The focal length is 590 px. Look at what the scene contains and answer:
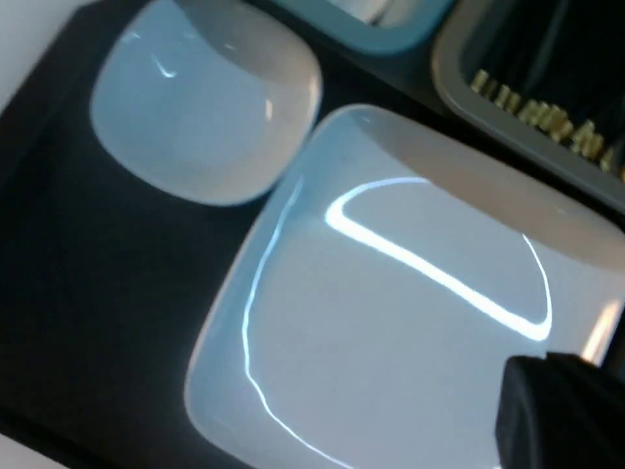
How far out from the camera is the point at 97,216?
14.57 inches

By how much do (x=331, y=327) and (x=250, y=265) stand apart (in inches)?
2.57

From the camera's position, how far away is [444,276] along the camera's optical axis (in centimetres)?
38.6

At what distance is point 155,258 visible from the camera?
1.216 ft

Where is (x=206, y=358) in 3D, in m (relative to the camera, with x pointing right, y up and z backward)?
(-0.064, -0.075, -0.359)

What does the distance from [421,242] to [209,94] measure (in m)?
0.168

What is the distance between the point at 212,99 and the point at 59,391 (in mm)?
202

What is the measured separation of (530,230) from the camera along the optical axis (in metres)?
0.392

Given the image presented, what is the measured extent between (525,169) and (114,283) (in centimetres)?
27.3

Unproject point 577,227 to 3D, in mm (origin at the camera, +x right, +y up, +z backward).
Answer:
(176, 5, -388)

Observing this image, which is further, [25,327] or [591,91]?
[591,91]

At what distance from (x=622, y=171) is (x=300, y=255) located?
230mm

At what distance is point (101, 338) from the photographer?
1.188 feet

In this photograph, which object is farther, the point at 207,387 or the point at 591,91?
the point at 591,91

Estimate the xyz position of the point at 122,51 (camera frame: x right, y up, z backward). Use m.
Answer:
(-0.114, 0.111, -0.364)

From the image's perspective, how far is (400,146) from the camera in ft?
1.265

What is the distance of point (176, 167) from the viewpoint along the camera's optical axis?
0.368 metres

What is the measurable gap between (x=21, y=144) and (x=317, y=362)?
21.9 cm

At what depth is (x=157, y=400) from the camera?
361mm

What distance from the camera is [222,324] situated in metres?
0.365
